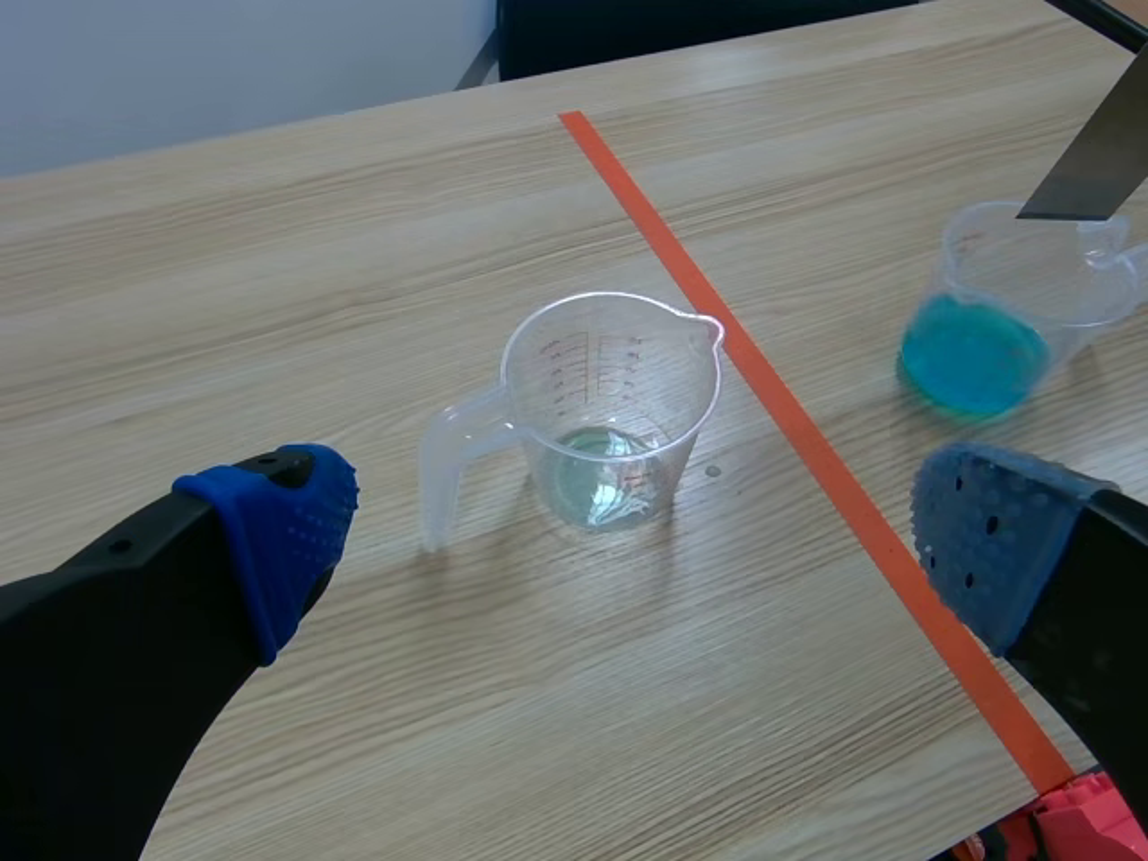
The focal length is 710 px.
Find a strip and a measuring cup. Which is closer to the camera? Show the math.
Strip: at (1017, 730), depth ≈ 30.2 cm
Measuring cup: at (607, 386), depth ≈ 36.3 cm
Depths: 30.2 < 36.3
Closer: strip
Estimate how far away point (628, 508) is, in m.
0.34
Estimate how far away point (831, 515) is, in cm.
36.0
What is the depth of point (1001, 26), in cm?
66.3
